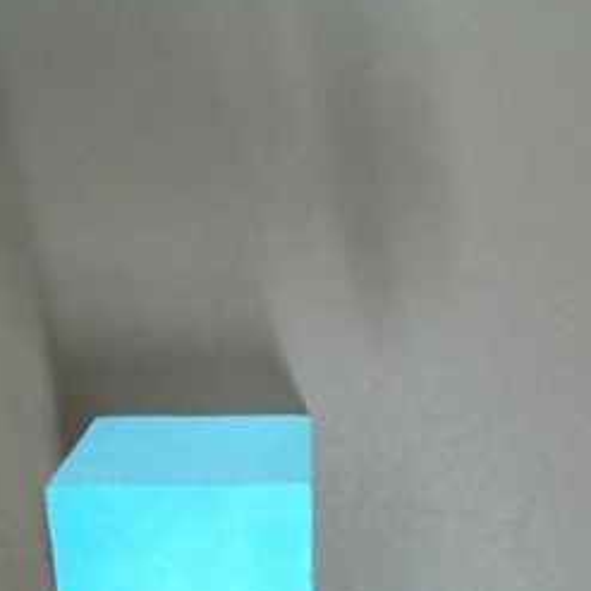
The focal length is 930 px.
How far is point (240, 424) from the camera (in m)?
0.256
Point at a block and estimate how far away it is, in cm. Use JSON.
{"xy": [180, 513], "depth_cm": 19.4}
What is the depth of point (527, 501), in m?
0.279
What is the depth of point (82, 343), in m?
0.260
